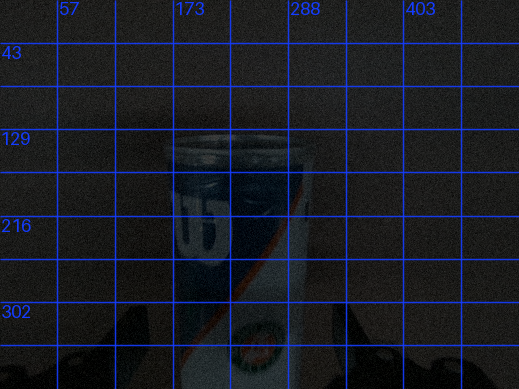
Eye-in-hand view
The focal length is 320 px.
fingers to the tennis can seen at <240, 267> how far 0.051 meters in a straight line.
